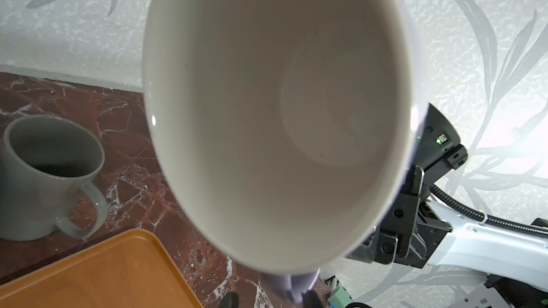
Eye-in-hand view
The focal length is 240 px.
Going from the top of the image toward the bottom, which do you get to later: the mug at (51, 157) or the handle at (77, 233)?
the handle

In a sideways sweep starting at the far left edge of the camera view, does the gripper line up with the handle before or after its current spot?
before

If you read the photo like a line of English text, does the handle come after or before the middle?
before

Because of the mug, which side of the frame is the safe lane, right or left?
right

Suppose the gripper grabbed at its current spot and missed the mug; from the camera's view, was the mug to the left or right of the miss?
left

